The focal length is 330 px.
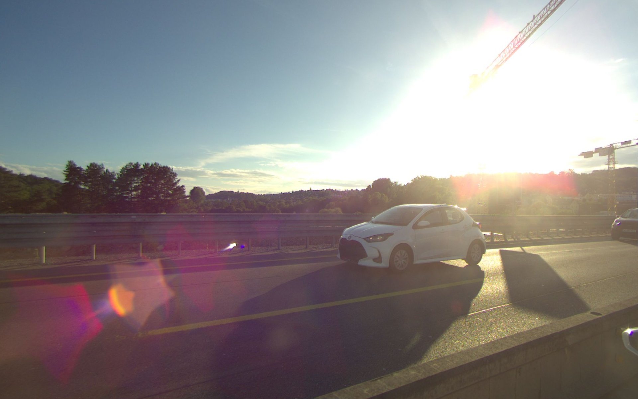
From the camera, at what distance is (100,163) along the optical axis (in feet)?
255

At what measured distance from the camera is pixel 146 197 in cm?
7426

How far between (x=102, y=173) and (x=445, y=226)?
85.9 meters

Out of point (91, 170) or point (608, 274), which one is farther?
point (91, 170)

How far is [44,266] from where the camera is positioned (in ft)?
22.8

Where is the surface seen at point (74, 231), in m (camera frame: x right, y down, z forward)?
(-6.02, 0.69, 7.97)

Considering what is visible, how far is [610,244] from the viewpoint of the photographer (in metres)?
12.9

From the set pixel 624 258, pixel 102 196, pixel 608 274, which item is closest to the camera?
pixel 608 274

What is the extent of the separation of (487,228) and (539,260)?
5.62ft

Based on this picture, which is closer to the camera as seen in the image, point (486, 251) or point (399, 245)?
point (399, 245)

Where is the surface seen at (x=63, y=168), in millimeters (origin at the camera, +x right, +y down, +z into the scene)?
(-59486, -7372, 75455)

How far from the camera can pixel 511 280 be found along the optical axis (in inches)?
253

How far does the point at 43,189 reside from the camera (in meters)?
79.2

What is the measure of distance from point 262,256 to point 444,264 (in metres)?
4.57

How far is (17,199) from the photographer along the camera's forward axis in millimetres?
77587

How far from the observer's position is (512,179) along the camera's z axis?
17.0 metres

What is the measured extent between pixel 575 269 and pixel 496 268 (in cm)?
196

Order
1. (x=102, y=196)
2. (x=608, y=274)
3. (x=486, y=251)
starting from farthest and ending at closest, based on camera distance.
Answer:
(x=102, y=196)
(x=486, y=251)
(x=608, y=274)

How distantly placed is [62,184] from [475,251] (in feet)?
301

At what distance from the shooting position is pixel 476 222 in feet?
27.9

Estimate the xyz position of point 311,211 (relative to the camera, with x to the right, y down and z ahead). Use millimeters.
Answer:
(-326, 320, 11201)

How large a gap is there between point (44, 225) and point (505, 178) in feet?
62.0

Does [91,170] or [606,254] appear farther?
[91,170]
